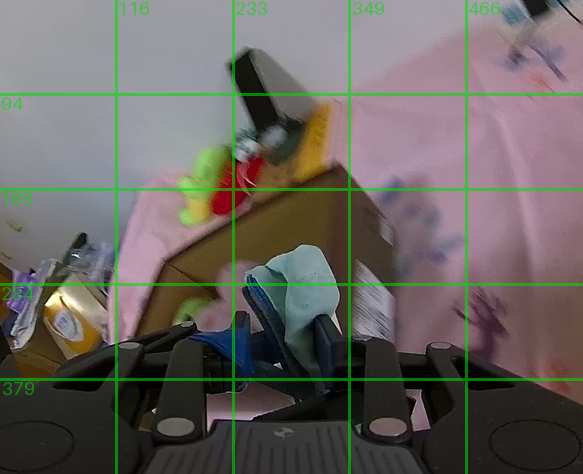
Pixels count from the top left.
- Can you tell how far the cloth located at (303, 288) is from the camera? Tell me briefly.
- The depth is 5.3 inches.
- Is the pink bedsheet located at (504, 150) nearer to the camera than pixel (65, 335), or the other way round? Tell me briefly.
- I'd say the pink bedsheet located at (504, 150).
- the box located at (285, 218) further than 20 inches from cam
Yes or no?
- no
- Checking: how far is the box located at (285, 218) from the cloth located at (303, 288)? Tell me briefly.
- Just about 10.8 inches.
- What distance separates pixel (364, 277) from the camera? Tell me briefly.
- Its depth is about 11.6 inches.
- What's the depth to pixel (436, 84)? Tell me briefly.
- It's about 19.1 inches away.
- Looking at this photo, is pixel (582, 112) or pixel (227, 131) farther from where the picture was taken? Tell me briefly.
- My answer is pixel (227, 131).
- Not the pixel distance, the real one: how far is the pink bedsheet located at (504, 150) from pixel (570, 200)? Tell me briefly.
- Just about 4.1 inches.
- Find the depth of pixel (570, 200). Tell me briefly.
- It's 9.7 inches away.
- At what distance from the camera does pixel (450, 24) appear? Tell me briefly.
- Estimated at 19.7 inches.
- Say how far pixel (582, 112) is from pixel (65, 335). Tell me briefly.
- Somewhere around 46.2 inches.
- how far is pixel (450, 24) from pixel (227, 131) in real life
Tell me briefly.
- Somewhere around 20.8 inches.
